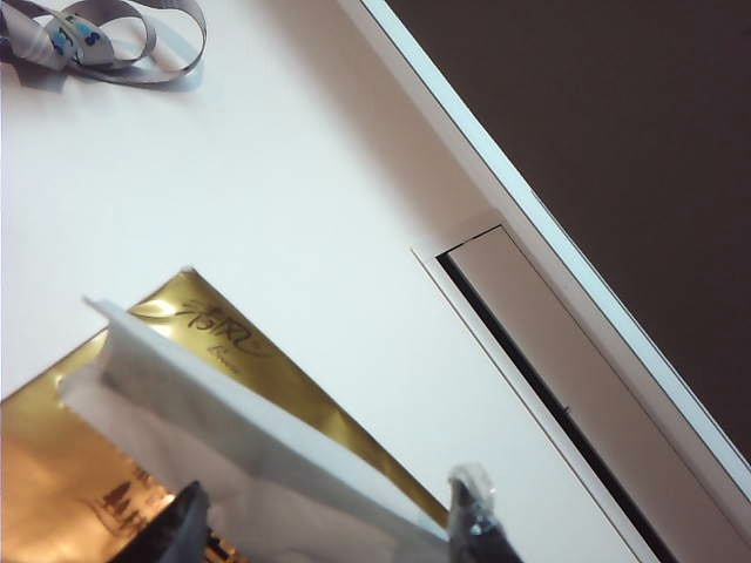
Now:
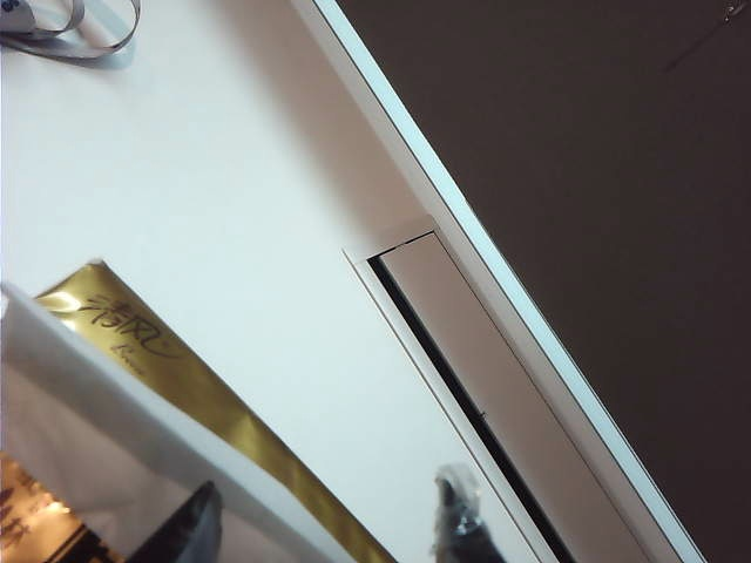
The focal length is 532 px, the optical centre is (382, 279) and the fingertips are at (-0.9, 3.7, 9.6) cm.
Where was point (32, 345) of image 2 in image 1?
[130, 355]
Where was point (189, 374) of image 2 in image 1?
[280, 372]
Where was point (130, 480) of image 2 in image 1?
[237, 472]
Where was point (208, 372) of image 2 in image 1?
[297, 370]
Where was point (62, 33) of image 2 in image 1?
[138, 61]
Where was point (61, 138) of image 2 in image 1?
[143, 160]
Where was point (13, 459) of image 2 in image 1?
[128, 455]
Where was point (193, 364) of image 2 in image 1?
[282, 363]
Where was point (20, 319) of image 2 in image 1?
[117, 335]
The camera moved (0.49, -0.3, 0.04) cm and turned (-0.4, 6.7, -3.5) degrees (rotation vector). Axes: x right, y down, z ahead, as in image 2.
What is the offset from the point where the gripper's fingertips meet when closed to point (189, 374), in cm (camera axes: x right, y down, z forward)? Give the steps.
Match in image 1: (280, 372)
Lens distortion: small
With the camera's turn undone = (280, 372) rotated by (0.4, -6.7, 3.5) degrees = (208, 362)
Shift in x = 208 - 189 = 19 px
Pixels from centre = 208 - 382 = -174 px
Depth = (focal length × move right - pixels from centre × move ahead) / shift = (532 × 0.49 - (-174) × 0.04) / 19 = (260.68 - (-6.96)) / 19 = 267.64 / 19 = 14.1 cm
Right of the camera = (x - centre x) × depth / focal length = (189 - 382) × 14.1 / 532 = -5.1 cm
Down from the camera = (y - centre y) × depth / focal length = (374 - 279) × 14.1 / 532 = 2.5 cm
From the fingertips = (right, down, depth) - fingertips = (-5.1, 2.5, 14.1) - (-0.9, 3.7, 9.6) = (-4.2, -1.2, 4.5) cm
If I closed now, would that point be between the fingertips? no
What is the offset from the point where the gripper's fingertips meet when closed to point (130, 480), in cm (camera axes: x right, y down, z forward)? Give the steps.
Match in image 1: (237, 472)
Lens distortion: small
With the camera's turn undone = (237, 472) rotated by (0.4, -6.7, 3.5) degrees = (156, 464)
Shift in x = 156 - 130 = 26 px
Pixels from centre = 156 - 382 = -226 px
Depth = (focal length × move right - pixels from centre × move ahead) / shift = (532 × 0.49 - (-226) × 0.04) / 26 = (260.68 - (-9.04)) / 26 = 269.72 / 26 = 10.4 cm
Right of the camera = (x - centre x) × depth / focal length = (130 - 382) × 10.4 / 532 = -4.9 cm
Down from the camera = (y - centre y) × depth / focal length = (480 - 279) × 10.4 / 532 = 3.9 cm
From the fingertips = (right, down, depth) - fingertips = (-4.9, 3.9, 10.4) - (-0.9, 3.7, 9.6) = (-4.0, 0.2, 0.8) cm
If I closed now, would that point be between the fingertips? maybe
